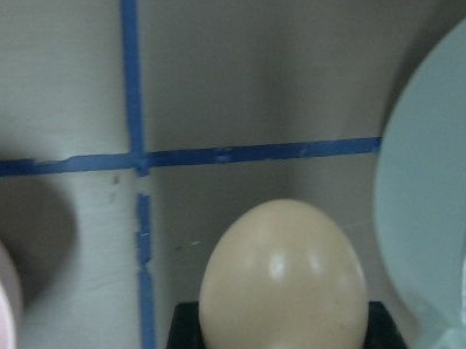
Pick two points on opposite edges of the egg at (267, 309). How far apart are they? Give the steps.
True size ≈ 4.3 cm
Edge pixels: (199, 309), (367, 309)
Size in the image = 367 − 199 = 168 px
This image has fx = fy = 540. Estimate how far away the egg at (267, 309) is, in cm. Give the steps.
Distance from the camera = focal length × true size / size in the image = 540 × 4.3 / 168 = 13.8 cm
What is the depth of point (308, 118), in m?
0.34
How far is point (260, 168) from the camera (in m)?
0.34
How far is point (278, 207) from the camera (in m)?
0.15
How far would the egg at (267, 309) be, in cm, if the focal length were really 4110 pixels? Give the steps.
Distance from the camera = focal length × true size / size in the image = 4110 × 4.3 / 168 = 105.2 cm
